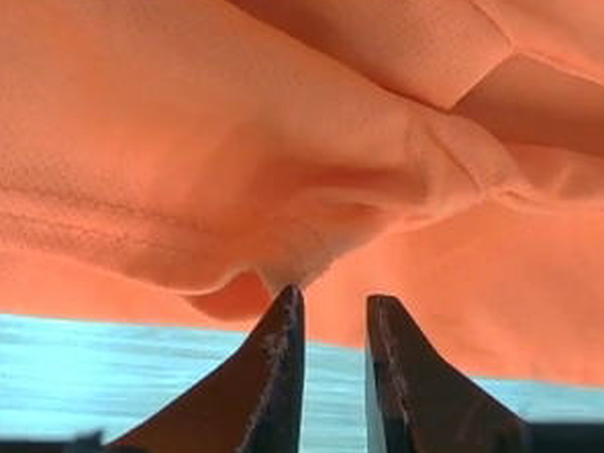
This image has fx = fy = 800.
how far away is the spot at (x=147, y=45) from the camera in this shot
Around 13.9 centimetres.

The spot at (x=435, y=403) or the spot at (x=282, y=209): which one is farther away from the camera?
The more distant is the spot at (x=282, y=209).

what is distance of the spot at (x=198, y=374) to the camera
Around 23.9 centimetres.

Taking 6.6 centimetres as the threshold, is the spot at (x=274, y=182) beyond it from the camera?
yes

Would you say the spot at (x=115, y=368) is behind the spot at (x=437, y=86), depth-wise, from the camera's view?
yes

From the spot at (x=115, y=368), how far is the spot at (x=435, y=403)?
The distance is about 15.7 centimetres.

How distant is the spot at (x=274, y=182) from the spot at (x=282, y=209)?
approx 0.6 centimetres

